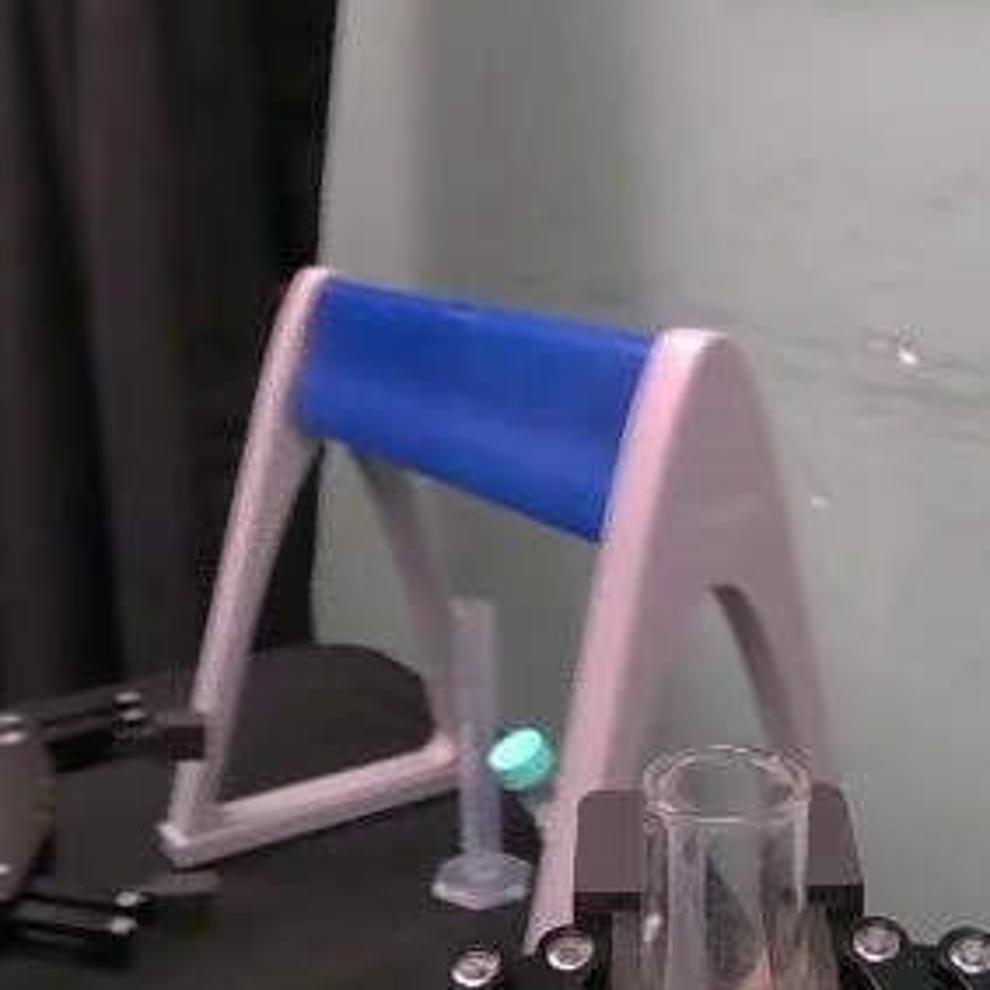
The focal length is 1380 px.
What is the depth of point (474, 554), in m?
1.330
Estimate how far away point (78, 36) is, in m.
0.981
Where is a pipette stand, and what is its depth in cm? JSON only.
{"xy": [620, 439], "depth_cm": 44.7}
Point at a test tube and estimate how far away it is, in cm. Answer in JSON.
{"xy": [481, 876], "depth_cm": 61.7}
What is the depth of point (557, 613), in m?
1.215
